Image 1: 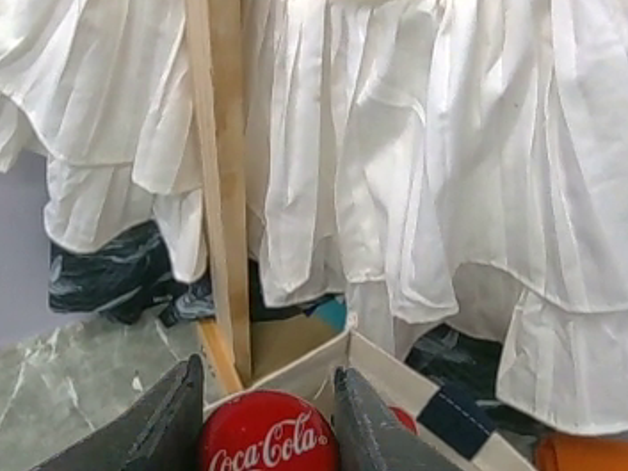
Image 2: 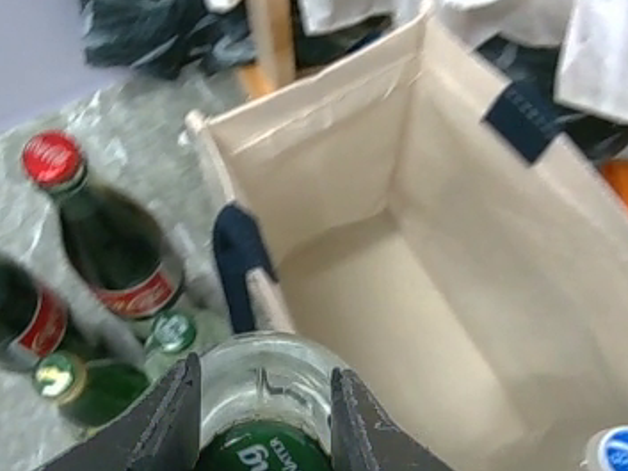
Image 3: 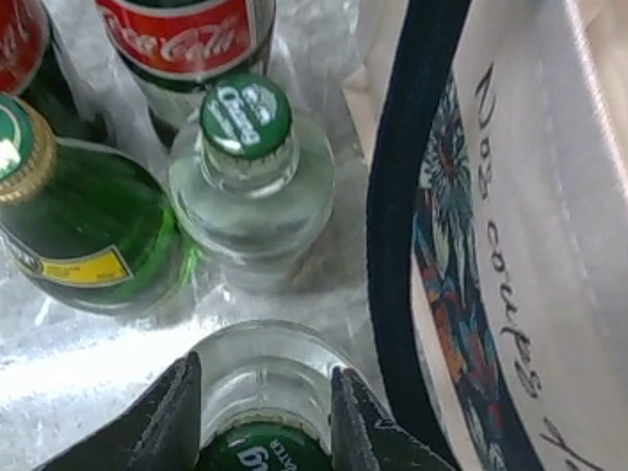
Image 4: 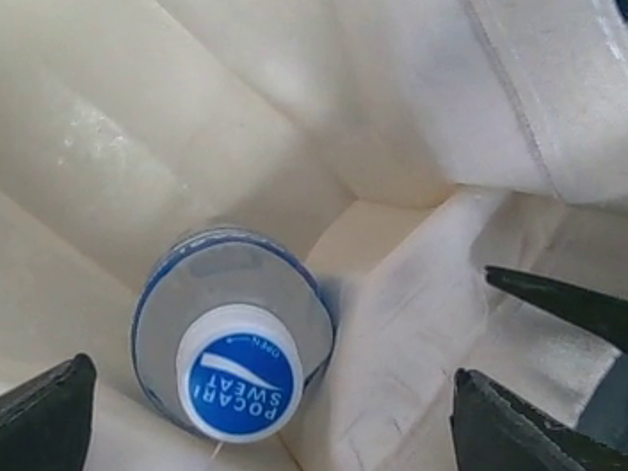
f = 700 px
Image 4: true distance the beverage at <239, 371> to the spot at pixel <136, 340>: 0.056 metres
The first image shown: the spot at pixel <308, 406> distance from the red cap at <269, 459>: 0.025 metres
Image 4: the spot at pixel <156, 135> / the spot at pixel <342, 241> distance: 0.109 metres
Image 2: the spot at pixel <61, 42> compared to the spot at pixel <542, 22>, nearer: the spot at pixel <542, 22>
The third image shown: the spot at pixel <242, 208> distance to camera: 0.241 metres
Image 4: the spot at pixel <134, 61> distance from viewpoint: 0.350 metres
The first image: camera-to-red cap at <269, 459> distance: 0.090 metres
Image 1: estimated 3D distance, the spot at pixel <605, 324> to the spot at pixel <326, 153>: 0.178 metres
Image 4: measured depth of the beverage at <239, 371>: 0.161 metres
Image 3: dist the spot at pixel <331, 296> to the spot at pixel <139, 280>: 0.120 metres
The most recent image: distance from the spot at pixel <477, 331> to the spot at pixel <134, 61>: 0.244 metres
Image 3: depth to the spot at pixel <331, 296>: 0.367 metres
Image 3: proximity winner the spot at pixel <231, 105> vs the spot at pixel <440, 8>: the spot at pixel <440, 8>
